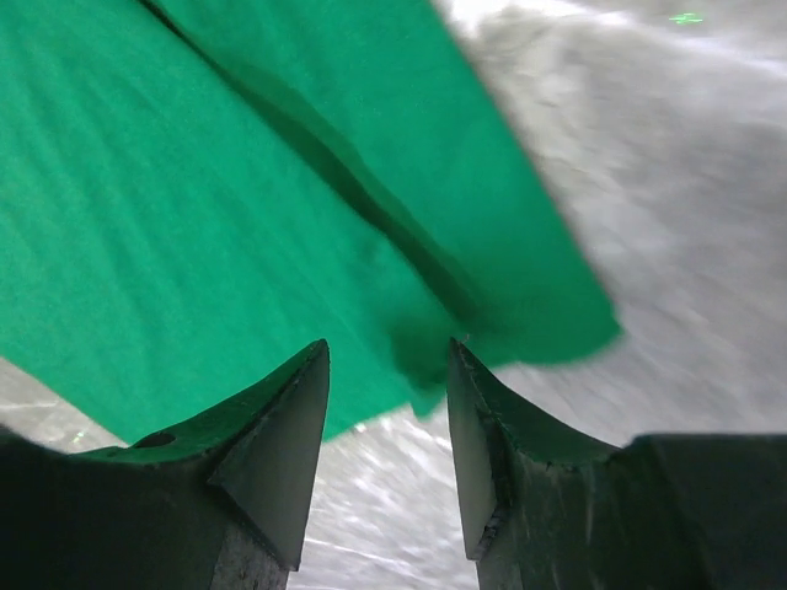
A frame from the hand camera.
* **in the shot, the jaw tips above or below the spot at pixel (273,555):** above
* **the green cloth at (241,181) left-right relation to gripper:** left
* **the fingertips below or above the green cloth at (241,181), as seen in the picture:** below
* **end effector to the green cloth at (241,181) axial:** 5.7 cm
